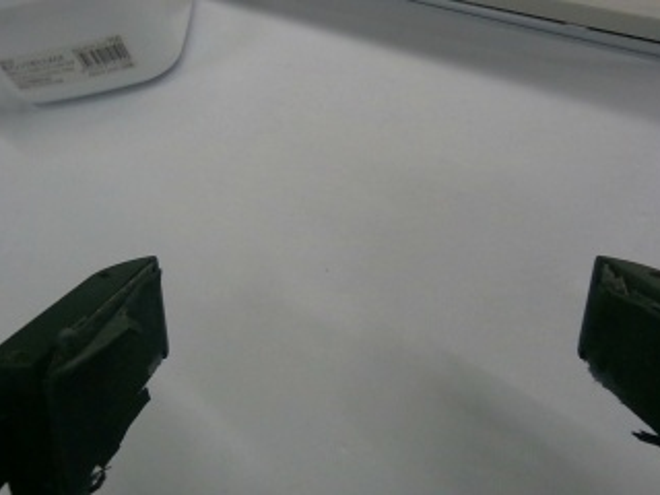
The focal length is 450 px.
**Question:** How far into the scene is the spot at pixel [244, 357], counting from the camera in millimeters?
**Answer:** 148 millimeters

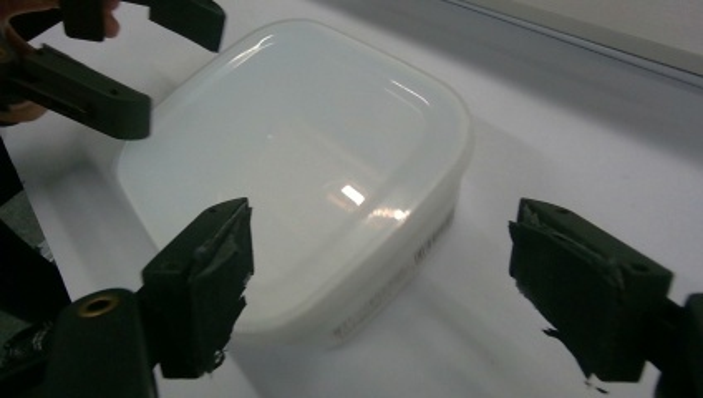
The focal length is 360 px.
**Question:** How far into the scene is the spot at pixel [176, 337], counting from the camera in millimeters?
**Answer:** 65 millimeters

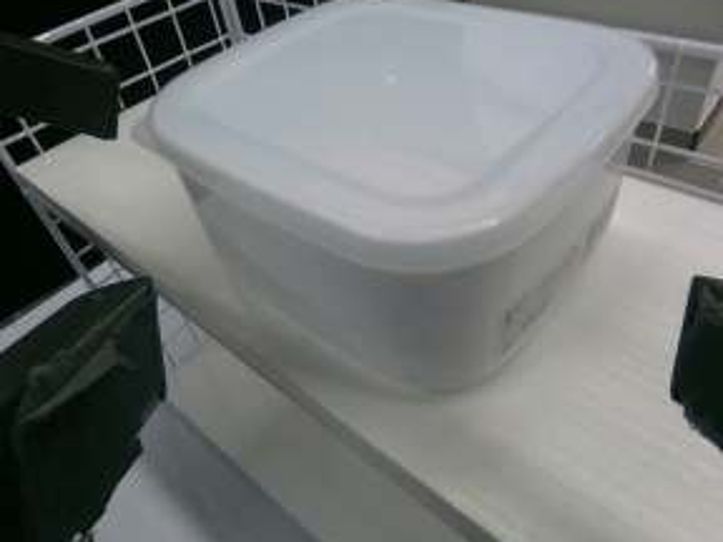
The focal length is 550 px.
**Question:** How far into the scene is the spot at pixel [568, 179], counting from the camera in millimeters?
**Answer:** 125 millimeters

